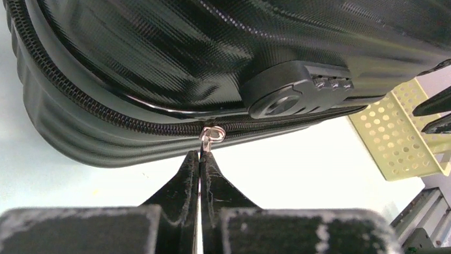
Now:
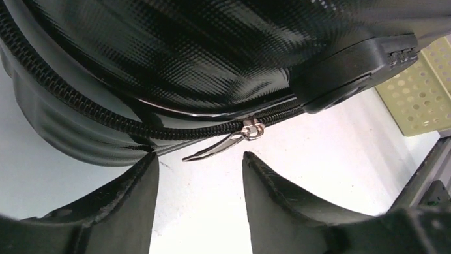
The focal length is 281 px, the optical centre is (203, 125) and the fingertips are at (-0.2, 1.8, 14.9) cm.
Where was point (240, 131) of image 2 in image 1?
[202, 134]
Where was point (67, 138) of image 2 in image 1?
[59, 130]
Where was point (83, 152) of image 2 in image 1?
[71, 146]
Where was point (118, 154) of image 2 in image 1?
[102, 151]
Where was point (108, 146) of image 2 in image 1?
[93, 140]
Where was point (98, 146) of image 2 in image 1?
[85, 140]
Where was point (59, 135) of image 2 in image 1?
[53, 128]
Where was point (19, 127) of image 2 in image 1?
[22, 125]
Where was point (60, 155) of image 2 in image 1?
[53, 151]
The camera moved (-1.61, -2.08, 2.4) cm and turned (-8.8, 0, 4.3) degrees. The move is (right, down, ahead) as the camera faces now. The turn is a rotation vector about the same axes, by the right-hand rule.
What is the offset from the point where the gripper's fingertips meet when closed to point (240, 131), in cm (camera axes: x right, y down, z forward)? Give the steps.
In image 1: (202, 134)
Lens distortion: small
Corrected for the turn = (202, 134) rotated by (8.8, 0, -4.3) degrees = (201, 91)
Shift in y = 91 - 131 = -40 px
Pixels from centre = 91 - 125 = -34 px
Depth = (focal length * move down - pixels from centre * move ahead) / shift = (281 * (-2.08) - (-34) * 2.4) / (-40) = (-584.48 - (-81.6)) / (-40) = -502.88 / (-40) = 12.6 cm
Right of the camera = (x - centre x) * depth / focal length = (240 - 203) * 12.6 / 281 = 1.7 cm
Down from the camera = (y - centre y) * depth / focal length = (131 - 125) * 12.6 / 281 = 0.3 cm
Offset = (right, down, depth) - fingertips = (1.7, 0.3, 12.6) - (-0.2, 1.8, 14.9) = (1.9, -1.5, -2.3) cm
Would closing now pinch that exact spot? no
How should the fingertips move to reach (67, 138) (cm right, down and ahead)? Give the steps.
In image 1: (59, 130)
Lens distortion: small
Corrected for the turn = (59, 130) rotated by (8.8, 0, -4.3) degrees = (57, 98)
Shift in y = 98 - 138 = -40 px
Pixels from centre = 98 - 125 = -27 px
Depth = (focal length * move down - pixels from centre * move ahead) / shift = (281 * (-2.08) - (-27) * 2.4) / (-40) = (-584.48 - (-64.8)) / (-40) = -519.68 / (-40) = 13.0 cm
Right of the camera = (x - centre x) * depth / focal length = (67 - 203) * 13.0 / 281 = -6.3 cm
Down from the camera = (y - centre y) * depth / focal length = (138 - 125) * 13.0 / 281 = 0.6 cm
Offset = (right, down, depth) - fingertips = (-6.3, 0.6, 13.0) - (-0.2, 1.8, 14.9) = (-6.1, -1.2, -1.9) cm
Would closing now pinch that exact spot? no
